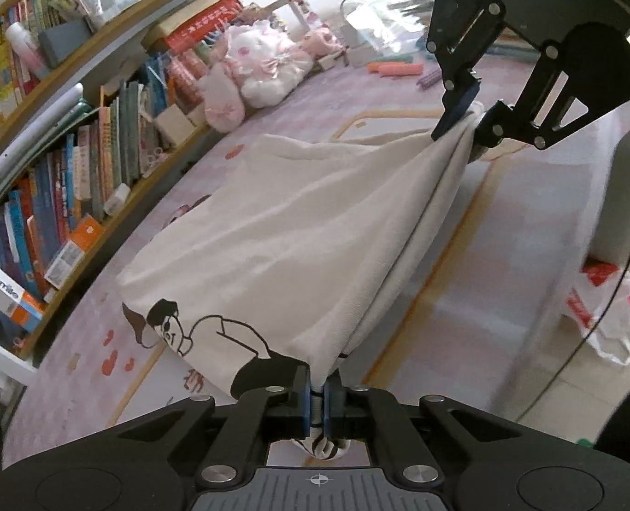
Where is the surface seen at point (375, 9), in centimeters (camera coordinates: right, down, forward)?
(11.0, -46.5, 51.7)

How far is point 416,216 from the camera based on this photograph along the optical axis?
174 mm

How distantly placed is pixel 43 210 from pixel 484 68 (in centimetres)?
74.8

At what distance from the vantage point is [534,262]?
0.17 m

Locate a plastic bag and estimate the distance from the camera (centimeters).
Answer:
[615,309], 69.2 centimeters

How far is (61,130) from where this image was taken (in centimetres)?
45.1

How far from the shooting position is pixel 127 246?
1.699 ft

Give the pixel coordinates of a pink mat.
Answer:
(504, 258)

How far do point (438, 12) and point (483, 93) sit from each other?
0.19m

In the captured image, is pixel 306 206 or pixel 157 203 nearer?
pixel 306 206

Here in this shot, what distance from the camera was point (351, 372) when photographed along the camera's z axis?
18.9cm

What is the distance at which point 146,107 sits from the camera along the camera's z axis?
584 millimetres

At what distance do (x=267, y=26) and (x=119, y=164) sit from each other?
1.281ft

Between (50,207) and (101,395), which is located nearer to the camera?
(101,395)

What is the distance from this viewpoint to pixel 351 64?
55.5cm

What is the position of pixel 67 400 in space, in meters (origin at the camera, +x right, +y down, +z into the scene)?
(-0.329, 0.181, 0.334)

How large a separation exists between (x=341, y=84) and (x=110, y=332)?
493mm

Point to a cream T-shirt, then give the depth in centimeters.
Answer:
[302, 244], 24.2 centimeters

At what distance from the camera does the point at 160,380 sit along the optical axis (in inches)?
10.38

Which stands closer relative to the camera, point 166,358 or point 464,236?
point 464,236
